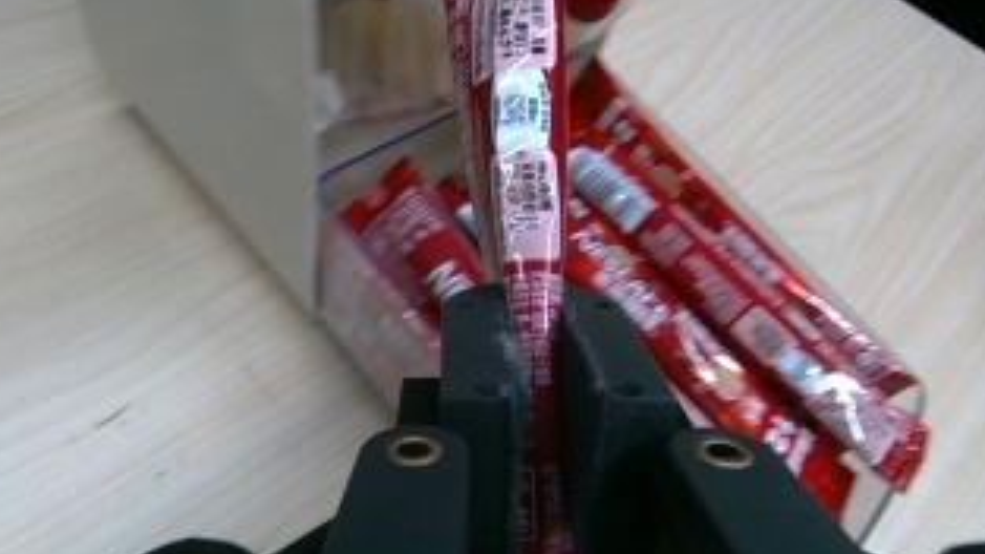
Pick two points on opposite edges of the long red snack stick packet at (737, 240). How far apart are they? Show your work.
True size ~ 14.7 cm
Endpoints: (576, 82), (895, 395)
Size in pixels = sqrt((895 - 576)**2 + (395 - 82)**2) = 447 px
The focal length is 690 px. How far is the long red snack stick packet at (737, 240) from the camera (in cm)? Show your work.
Depth = focal length * true size / size in pixels = 690 * 14.7 / 447 = 22.7 cm
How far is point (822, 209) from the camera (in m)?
0.345
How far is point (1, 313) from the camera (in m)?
0.234
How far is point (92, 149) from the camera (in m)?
0.281
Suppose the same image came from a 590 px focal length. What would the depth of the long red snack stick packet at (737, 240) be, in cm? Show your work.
Depth = focal length * true size / size in pixels = 590 * 14.7 / 447 = 19.4 cm
